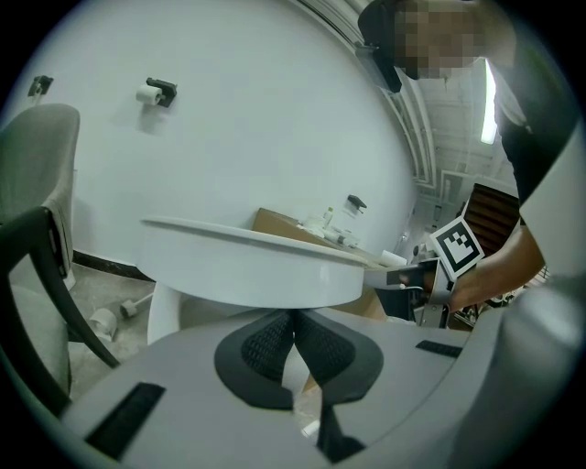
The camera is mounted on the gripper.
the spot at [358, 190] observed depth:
138.8 centimetres
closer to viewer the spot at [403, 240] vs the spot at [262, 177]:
the spot at [262, 177]
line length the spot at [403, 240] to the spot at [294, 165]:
387.1 centimetres
